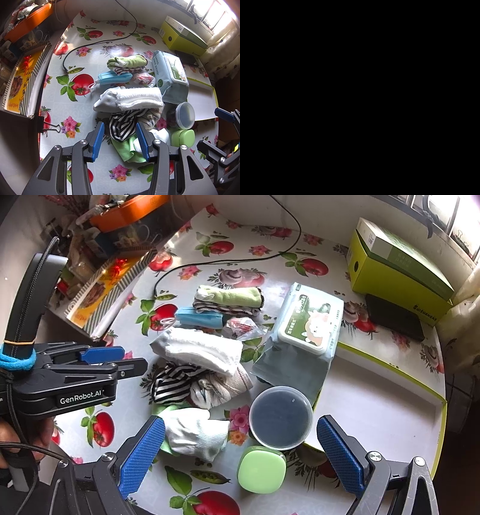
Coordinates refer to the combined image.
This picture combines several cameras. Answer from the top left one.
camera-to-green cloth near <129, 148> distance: 18.5 cm
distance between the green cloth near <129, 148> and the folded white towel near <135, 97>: 11.1 cm
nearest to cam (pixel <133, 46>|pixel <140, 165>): pixel <140, 165>
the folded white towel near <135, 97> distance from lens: 18.2 cm
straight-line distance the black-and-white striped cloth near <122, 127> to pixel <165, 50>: 37.4 cm
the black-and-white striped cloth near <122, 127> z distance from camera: 18.9 cm
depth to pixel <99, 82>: 22.8 cm
